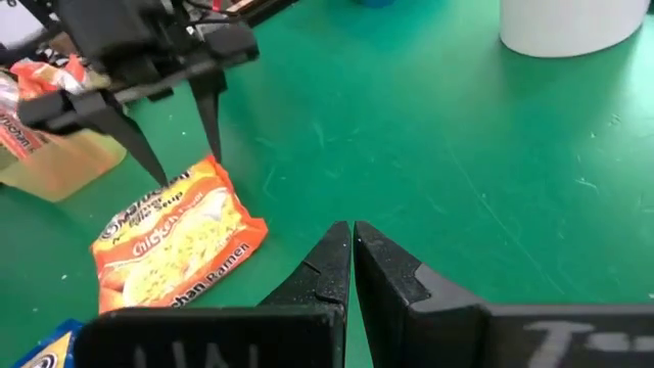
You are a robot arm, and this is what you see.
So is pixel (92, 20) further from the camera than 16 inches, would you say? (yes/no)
no
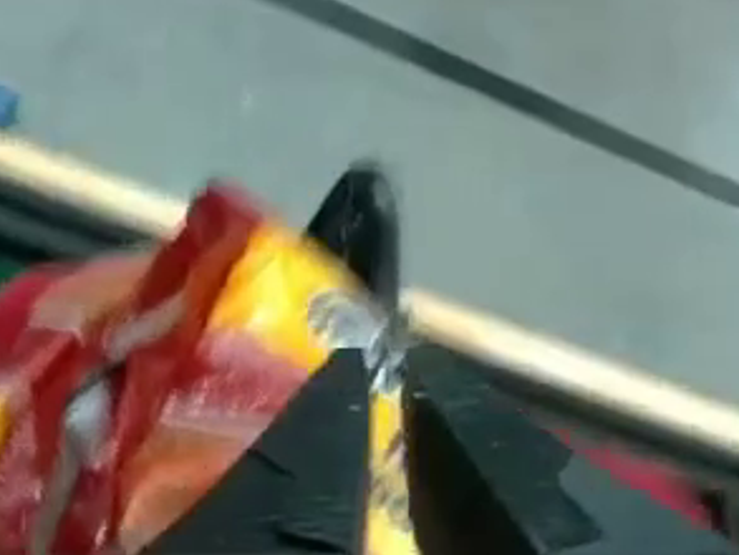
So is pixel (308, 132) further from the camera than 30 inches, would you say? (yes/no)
yes
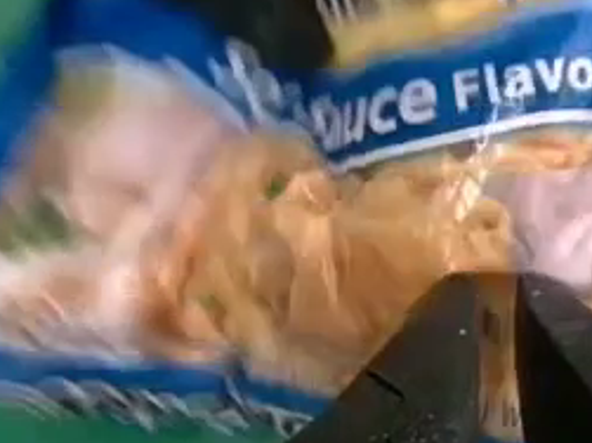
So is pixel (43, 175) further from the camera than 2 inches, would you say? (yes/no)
yes
